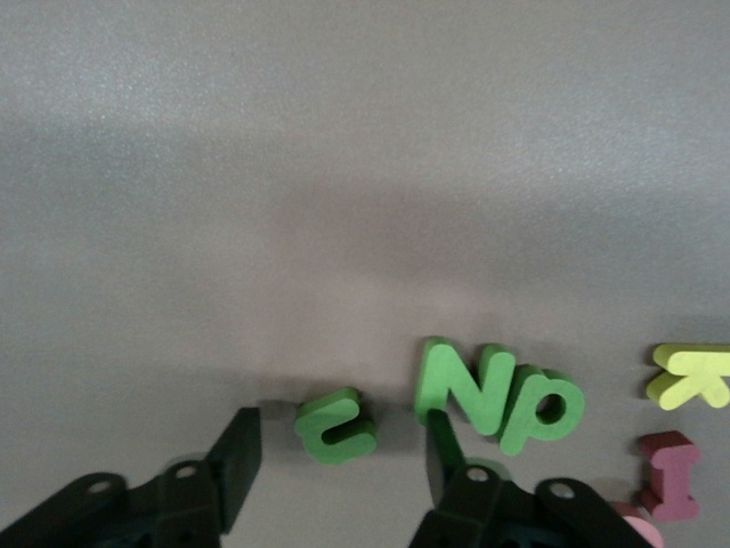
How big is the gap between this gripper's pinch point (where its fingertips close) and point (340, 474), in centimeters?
1.1

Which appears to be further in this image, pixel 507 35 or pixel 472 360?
pixel 472 360

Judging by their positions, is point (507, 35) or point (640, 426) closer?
point (507, 35)

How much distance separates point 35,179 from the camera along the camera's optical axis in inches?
5.47

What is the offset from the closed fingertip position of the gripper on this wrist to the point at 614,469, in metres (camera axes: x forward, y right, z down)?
(0.002, 0.104, 0.010)

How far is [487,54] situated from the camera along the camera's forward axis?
0.431 feet

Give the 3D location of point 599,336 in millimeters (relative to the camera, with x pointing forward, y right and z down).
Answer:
(153, 80, 20)

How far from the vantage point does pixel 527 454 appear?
0.165 metres

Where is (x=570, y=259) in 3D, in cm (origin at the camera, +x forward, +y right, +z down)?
(14.7, 6.7, -0.6)

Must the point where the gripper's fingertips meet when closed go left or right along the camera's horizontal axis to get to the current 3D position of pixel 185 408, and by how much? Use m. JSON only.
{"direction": "left", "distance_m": 0.056}

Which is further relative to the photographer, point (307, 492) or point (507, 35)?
point (307, 492)

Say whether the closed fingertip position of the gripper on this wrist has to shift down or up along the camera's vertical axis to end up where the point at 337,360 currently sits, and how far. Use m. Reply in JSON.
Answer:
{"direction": "up", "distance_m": 0.034}

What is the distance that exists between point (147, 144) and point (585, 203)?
140 mm

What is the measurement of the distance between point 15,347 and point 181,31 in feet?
0.395

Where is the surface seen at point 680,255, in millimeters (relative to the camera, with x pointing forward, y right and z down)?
(146, 104, -8)

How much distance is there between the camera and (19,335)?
0.496 feet

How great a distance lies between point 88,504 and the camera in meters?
0.099

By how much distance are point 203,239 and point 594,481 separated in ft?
0.553

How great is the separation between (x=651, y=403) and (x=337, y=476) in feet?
0.390

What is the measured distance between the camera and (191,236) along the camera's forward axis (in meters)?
0.144

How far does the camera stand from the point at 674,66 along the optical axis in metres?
0.133

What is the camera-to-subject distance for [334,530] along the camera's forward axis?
6.77 inches

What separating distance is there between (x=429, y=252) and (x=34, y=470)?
0.547ft

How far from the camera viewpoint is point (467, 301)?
15.0 centimetres

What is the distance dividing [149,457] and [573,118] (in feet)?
0.615
